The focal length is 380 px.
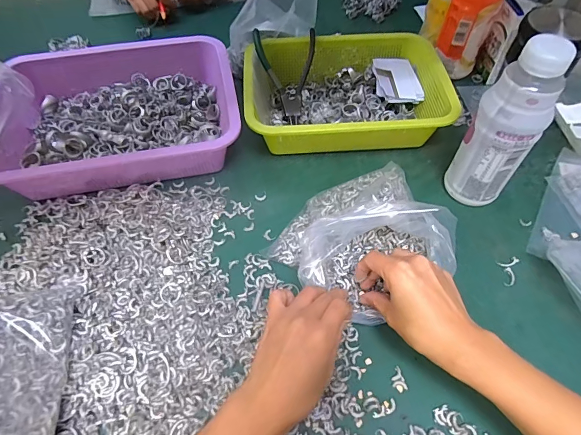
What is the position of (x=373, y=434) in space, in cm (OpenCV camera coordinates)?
(7.3, 19.0, 33.1)

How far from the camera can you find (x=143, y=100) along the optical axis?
517 millimetres

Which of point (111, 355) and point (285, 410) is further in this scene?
point (111, 355)

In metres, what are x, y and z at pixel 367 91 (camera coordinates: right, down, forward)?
(0.115, -0.190, 0.568)

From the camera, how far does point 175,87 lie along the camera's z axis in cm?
54.5

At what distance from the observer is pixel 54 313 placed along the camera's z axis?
34.5 cm

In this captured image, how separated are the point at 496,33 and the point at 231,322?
56.2cm

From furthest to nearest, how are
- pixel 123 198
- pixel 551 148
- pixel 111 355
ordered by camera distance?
1. pixel 551 148
2. pixel 123 198
3. pixel 111 355

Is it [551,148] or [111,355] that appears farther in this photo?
[551,148]

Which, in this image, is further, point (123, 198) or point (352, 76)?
point (352, 76)

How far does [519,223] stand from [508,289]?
9.7 cm

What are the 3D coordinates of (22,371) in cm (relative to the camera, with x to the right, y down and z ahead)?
(-22.9, 13.2, 32.6)

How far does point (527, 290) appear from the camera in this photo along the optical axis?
402mm

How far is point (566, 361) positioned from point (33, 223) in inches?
23.44

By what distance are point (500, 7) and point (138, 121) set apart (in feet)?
1.727

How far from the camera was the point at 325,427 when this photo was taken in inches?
13.13

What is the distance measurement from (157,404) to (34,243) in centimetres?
23.6

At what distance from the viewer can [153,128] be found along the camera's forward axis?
496 millimetres

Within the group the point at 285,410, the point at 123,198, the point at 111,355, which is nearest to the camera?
the point at 285,410

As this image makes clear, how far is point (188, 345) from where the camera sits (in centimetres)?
35.7

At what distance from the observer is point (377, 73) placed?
0.543 meters

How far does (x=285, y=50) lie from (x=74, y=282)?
0.413 metres

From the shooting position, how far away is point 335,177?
496 mm
